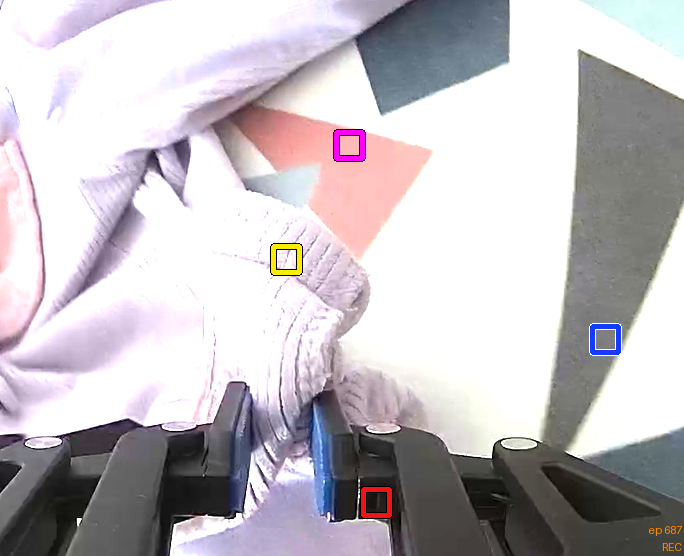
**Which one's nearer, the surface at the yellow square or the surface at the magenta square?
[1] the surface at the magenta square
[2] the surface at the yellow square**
[2]

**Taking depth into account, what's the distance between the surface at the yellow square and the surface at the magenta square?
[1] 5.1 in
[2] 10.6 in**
[1]

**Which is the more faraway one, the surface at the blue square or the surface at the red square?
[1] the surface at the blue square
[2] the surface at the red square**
[1]

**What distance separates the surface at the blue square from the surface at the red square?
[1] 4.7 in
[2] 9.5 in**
[1]

